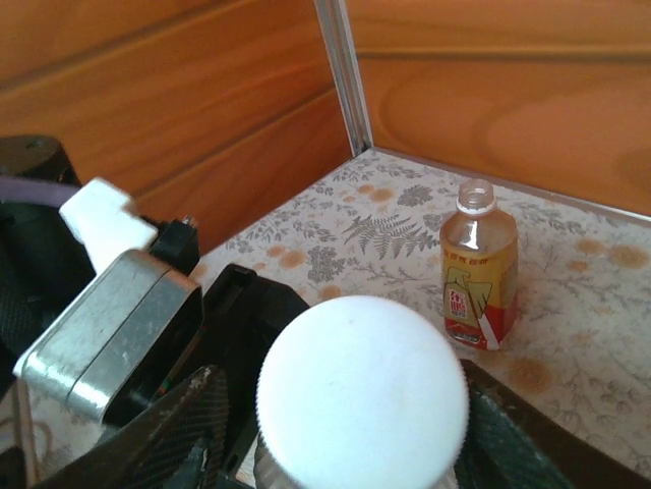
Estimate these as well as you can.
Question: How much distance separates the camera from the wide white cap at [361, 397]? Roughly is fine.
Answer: Roughly 7 cm from the viewpoint.

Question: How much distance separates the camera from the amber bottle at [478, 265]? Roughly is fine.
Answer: Roughly 33 cm from the viewpoint.

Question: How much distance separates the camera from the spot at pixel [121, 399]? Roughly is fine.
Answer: Roughly 10 cm from the viewpoint.

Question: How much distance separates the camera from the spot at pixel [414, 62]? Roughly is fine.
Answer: Roughly 67 cm from the viewpoint.

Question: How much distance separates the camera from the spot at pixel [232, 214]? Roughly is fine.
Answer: Roughly 77 cm from the viewpoint.

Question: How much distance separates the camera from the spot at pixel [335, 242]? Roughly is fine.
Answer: Roughly 62 cm from the viewpoint.

